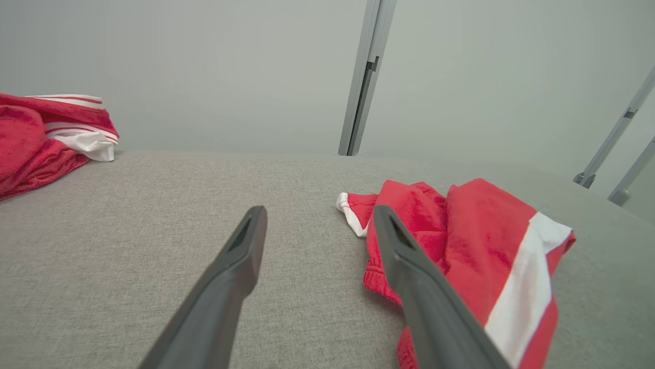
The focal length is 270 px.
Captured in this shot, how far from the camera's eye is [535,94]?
78.8 centimetres

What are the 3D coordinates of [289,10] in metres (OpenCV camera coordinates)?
(-0.079, -0.355, 0.533)

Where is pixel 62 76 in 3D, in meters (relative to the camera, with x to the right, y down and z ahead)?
(-0.515, -0.209, 0.490)

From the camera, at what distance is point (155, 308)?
0.573ft

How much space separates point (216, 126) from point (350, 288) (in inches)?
21.23

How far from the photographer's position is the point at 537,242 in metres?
0.21

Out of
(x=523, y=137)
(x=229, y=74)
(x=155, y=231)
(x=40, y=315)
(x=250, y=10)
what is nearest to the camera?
(x=40, y=315)

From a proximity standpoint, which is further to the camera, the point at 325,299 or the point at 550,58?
the point at 550,58

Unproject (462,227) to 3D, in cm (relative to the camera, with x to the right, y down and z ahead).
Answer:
(10.6, 3.4, 21.8)

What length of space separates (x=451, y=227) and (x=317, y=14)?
52.3 centimetres

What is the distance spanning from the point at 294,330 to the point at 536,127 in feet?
3.32

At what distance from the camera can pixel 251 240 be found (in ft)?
0.28

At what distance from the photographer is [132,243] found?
0.707 ft

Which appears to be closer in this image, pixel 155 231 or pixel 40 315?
pixel 40 315

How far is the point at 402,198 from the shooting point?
26.3 centimetres

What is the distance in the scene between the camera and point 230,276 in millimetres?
73

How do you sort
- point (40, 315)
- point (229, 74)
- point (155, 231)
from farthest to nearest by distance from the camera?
1. point (229, 74)
2. point (155, 231)
3. point (40, 315)

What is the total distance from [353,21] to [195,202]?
0.52 metres

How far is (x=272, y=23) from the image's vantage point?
53.8 cm

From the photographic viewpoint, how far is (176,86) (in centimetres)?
55.4

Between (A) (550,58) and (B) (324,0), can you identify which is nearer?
(B) (324,0)

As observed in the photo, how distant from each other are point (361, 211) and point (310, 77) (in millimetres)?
443
